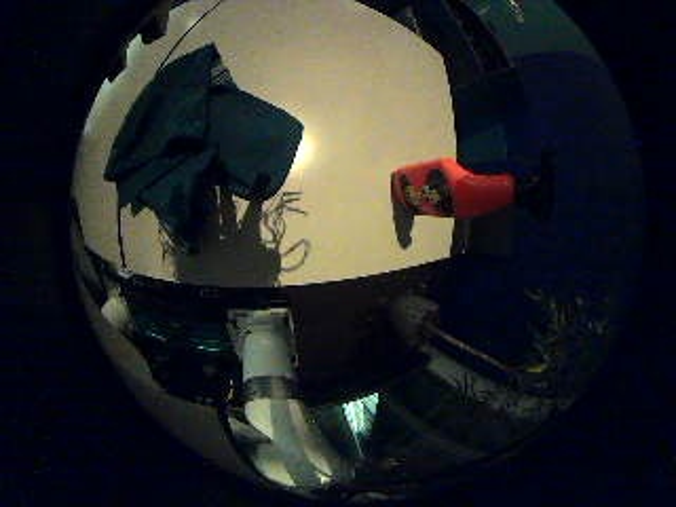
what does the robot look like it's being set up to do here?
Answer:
it looks like it's getting ready to wipe down or tidy a surface.
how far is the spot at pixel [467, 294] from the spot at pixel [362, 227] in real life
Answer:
around 67.1 in
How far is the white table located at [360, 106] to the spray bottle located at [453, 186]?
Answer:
around 9.3 in
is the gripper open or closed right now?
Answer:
can't tell, since its jaws aren't clearly visible in this view.
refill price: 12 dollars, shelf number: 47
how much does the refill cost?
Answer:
12 dollars
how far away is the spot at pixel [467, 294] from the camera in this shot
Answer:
around 51.4 in
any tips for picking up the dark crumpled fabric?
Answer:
pinch a raised fold and lift gently
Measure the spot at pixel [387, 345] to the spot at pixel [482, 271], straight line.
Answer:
around 53.7 in
